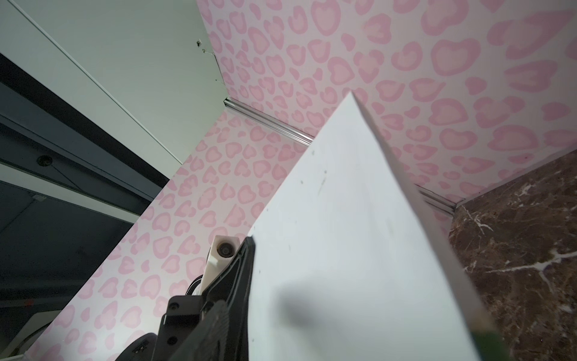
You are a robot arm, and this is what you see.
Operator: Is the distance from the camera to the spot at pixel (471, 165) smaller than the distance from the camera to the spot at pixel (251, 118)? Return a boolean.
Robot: True
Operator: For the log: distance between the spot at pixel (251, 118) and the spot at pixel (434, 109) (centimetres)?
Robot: 66.4 cm.
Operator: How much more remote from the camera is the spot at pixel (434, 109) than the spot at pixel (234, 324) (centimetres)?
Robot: 33.2 cm.
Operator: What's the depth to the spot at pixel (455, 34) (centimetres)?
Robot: 34.7 cm.
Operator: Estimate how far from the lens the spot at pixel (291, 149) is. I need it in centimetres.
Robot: 82.1 cm.
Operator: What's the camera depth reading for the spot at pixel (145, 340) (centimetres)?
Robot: 20.9 cm.
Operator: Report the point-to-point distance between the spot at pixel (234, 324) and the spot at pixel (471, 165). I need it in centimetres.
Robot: 64.9 cm.
